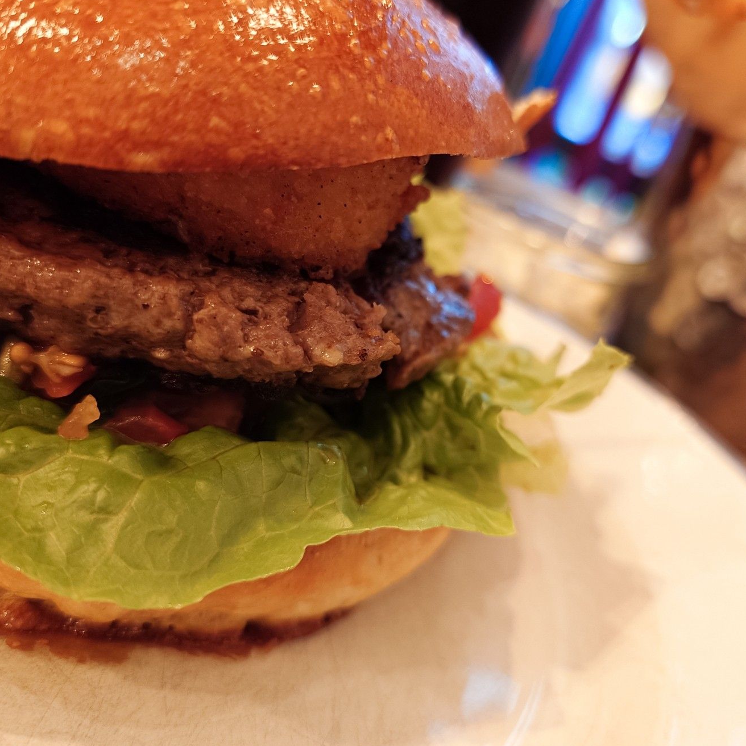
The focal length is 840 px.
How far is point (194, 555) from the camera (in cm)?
12.2
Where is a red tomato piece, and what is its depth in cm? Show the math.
Position in the image: (145, 423)
Edges: (108, 418), (187, 431)
Size in pixels = sqrt((187 - 108)**2 + (431 - 418)**2) = 80 px
Physical size ~ 1.3 cm
Depth = focal length * physical size / size in pixels = 840 * 1.3 / 80 = 13.7 cm
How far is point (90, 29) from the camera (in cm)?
10.6
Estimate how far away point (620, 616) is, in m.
0.167
